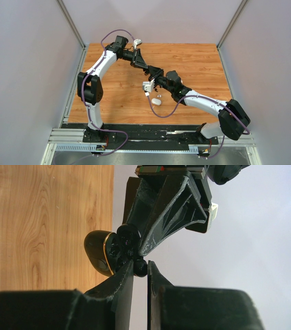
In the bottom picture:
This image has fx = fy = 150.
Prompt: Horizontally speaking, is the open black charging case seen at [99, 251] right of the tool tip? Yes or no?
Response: no

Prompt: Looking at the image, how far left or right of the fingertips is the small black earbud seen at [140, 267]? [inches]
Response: 0.1 right

